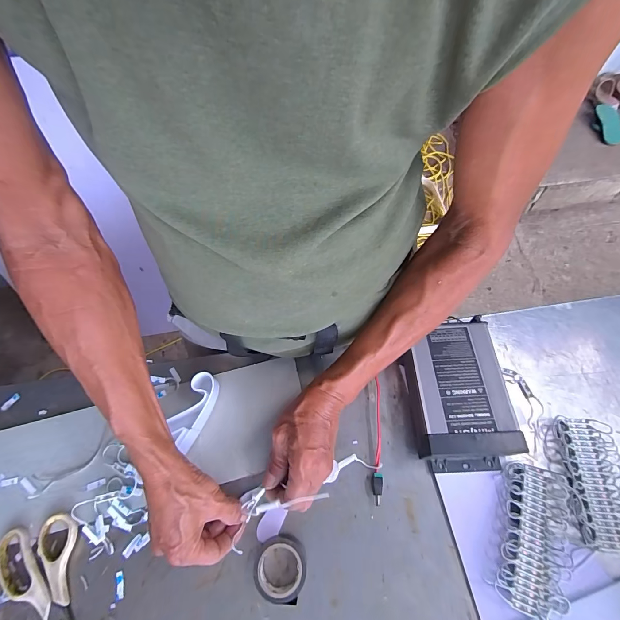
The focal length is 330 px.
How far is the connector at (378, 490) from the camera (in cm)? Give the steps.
Edges: (377, 471), (377, 506)
Real size ≈ 4.2 cm
Apparent size = 506 - 471 = 35 px
Distance = focal length · real size / apparent size = 330 · 4.2 / 35 = 39.6 cm
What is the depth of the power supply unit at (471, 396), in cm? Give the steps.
Edges: (446, 322), (474, 459)
Real size ≈ 18.1 cm
Apparent size = √((474 - 446)² + (459 - 322)²) = 140 px
Distance = focal length · real size / apparent size = 330 · 18.1 / 140 = 42.7 cm
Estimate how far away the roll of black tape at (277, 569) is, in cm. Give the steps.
Edges: (282, 533), (282, 604)
Real size ≈ 7.9 cm
Apparent size = 604 - 533 = 71 px
Distance = focal length · real size / apparent size = 330 · 7.9 / 71 = 36.7 cm
